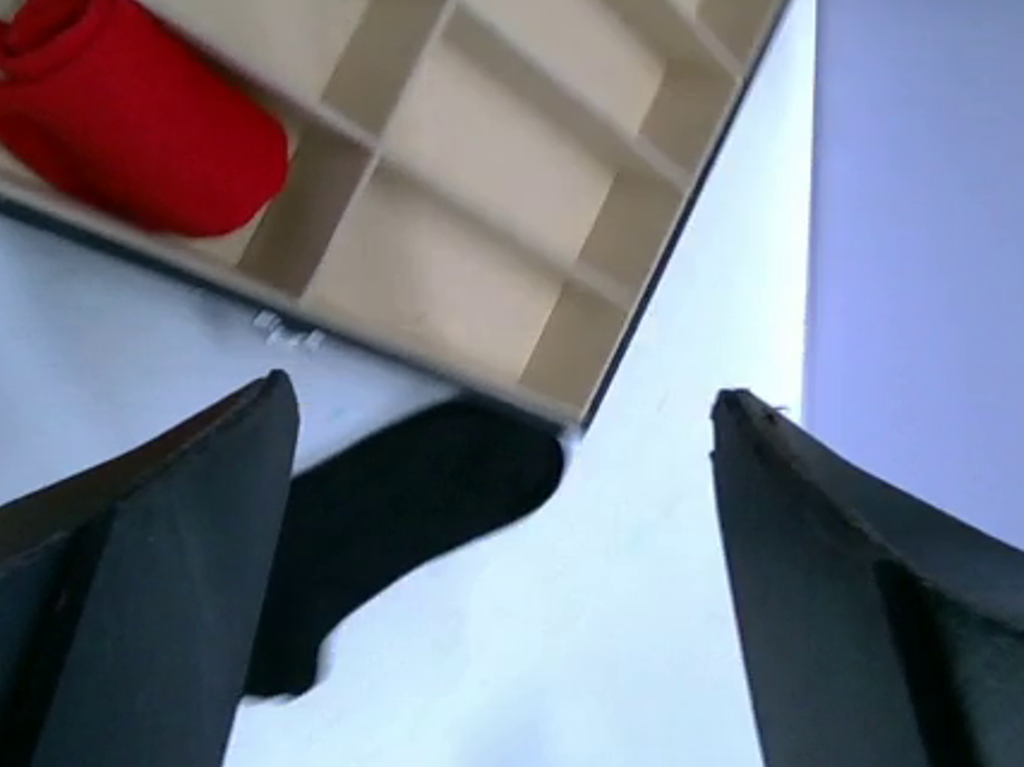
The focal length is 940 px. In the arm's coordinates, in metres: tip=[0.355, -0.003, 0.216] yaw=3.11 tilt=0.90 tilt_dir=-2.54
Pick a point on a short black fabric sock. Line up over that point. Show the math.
Short black fabric sock: at (464, 468)
Spot straight below the gripper: (82, 180)
Error right in the image ≈ 0.145 m
Error up in the image ≈ -0.167 m
Image right, in the arm's axes = (cos(yaw), sin(yaw)) = (cos(3.11), sin(3.11)) = (-1.000, 0.032)
Image up, in the arm's axes = (-sin(yaw), cos(yaw)) = (-0.032, -1.000)
Move = error right × image right + error up × image up = 0.145 × (-1.000, 0.032) + (-0.167) × (-0.032, -1.000) = (-0.140, 0.172) m
Goal = tip + move = (0.355, -0.003) + (-0.140, 0.172) = (0.215, 0.169) m
Length of the move = √((-0.140)² + 0.172²) = 0.222 m
Lined up to begin with (within 0.02 m)? 0.222 ≥ 0.02, so no
